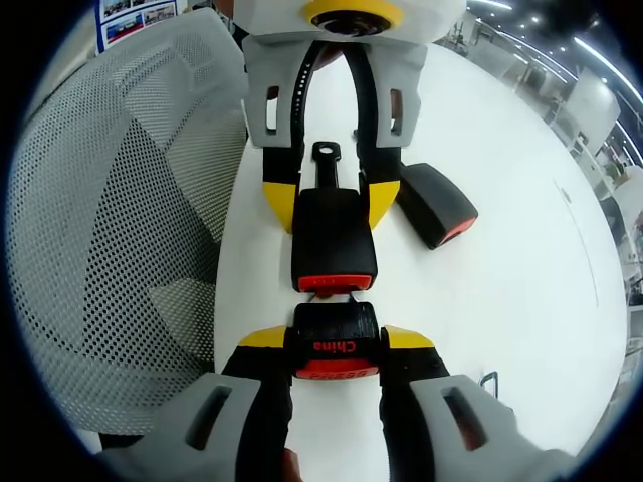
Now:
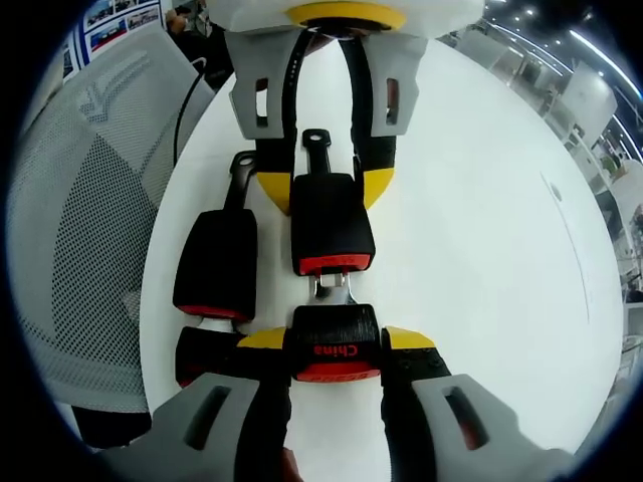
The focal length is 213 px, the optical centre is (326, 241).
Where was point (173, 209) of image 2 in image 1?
[251, 189]
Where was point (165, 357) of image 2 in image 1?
hidden
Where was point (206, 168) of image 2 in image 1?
hidden
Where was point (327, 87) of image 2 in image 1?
hidden
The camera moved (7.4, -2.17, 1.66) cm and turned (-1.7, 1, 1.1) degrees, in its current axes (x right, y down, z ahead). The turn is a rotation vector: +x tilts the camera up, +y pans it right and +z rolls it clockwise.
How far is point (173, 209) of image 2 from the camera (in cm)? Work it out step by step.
Same point in image 1: (251, 189)
Lens distortion: too large to triangulate
Depth: about 16.6 cm
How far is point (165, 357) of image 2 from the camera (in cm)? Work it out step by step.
Same point in image 1: hidden, so can't triangulate
Depth: about 10.9 cm
